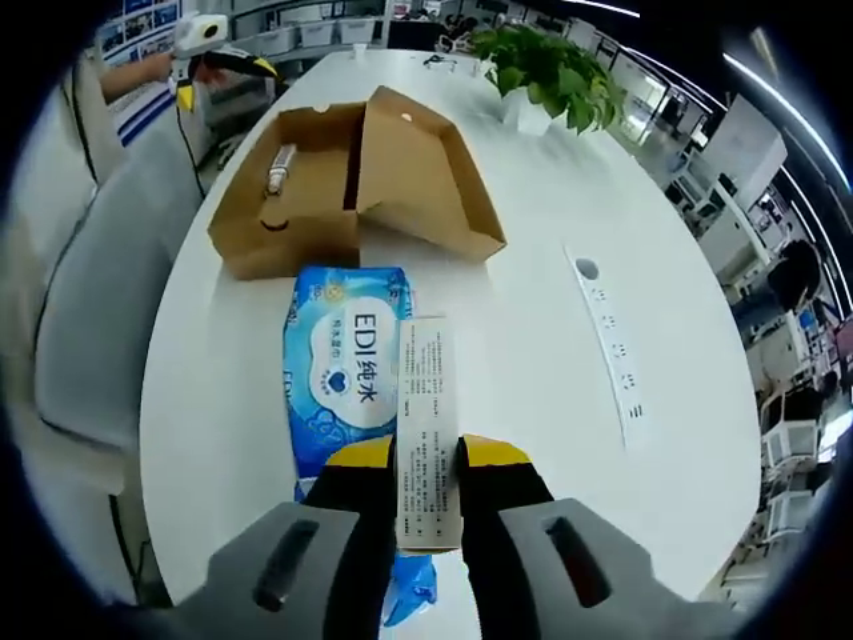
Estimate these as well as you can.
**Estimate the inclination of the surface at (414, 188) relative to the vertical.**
59°.

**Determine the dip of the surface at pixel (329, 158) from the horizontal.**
1°.

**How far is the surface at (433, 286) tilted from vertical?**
90°.

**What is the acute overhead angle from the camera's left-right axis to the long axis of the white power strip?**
82°.

